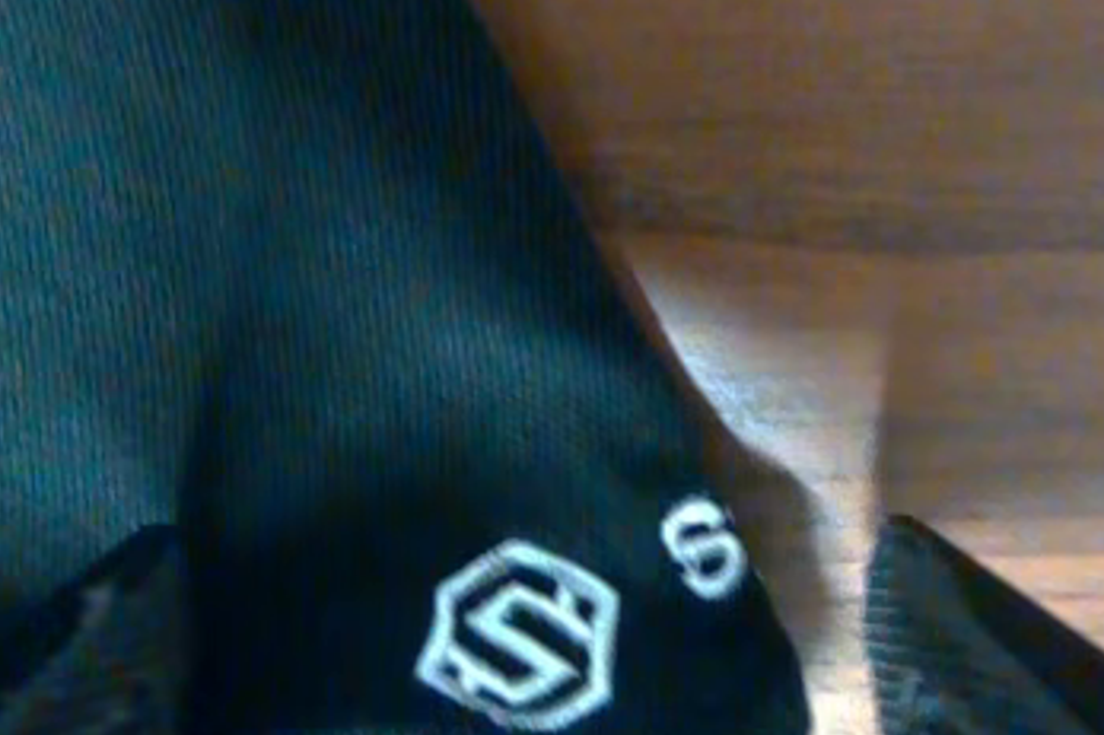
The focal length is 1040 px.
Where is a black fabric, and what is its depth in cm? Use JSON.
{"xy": [55, 243], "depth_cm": 9.3}
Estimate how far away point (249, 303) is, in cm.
9.3
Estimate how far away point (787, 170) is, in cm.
9.1
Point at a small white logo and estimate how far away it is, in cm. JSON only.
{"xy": [520, 644], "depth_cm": 9.6}
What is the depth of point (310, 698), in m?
0.097
